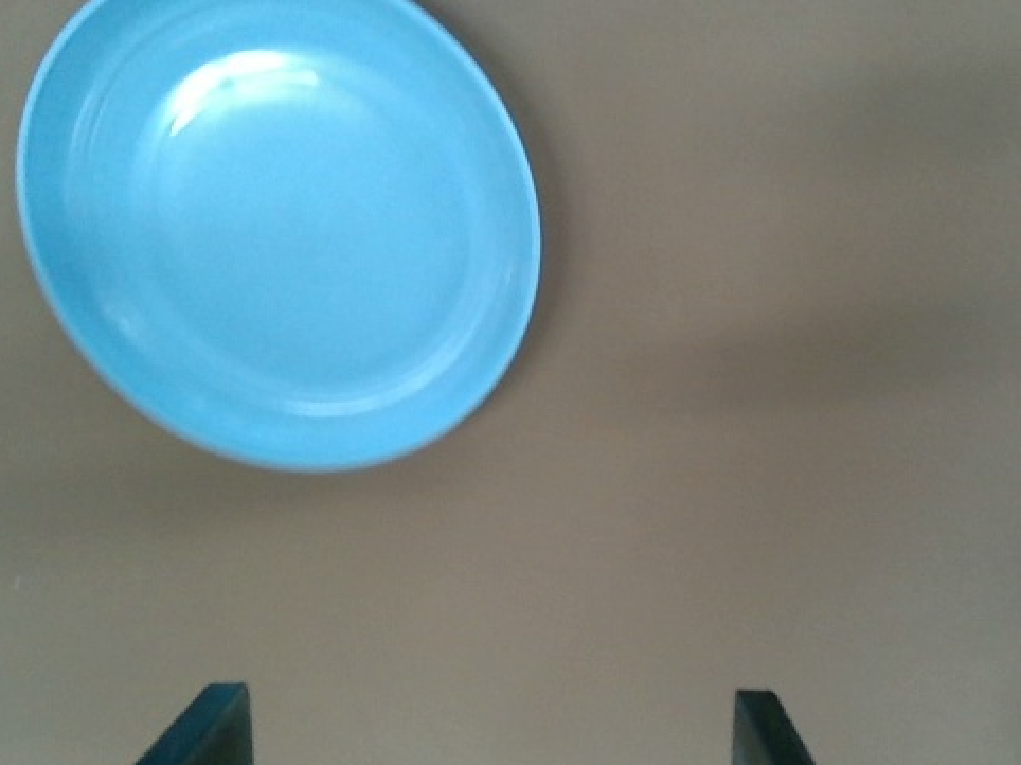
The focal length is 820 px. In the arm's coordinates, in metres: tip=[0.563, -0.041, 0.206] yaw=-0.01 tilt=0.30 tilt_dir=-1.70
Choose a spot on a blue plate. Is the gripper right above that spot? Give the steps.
Blue plate: pixel (276, 206)
Going straight down, the gripper lands at: (540, 354)
Error right in the image ≈ -0.103 m
Error up in the image ≈ 0.065 m
Image right, in the arm's axes = (cos(yaw), sin(yaw)) = (cos(-0.01), sin(-0.01)) = (1.000, -0.010)
Image up, in the arm's axes = (-sin(yaw), cos(yaw)) = (0.010, 1.000)
Move = error right × image right + error up × image up = -0.103 × (1.000, -0.010) + 0.065 × (0.010, 1.000) = (-0.102, 0.066) m
New position = tip + move = (0.563, -0.041) + (-0.102, 0.066) = (0.461, 0.025) m
Distance to move = √((-0.102)² + 0.066²) = 0.121 m
Lined up (within 0.02 m)? 0.121 ≥ 0.02, so no
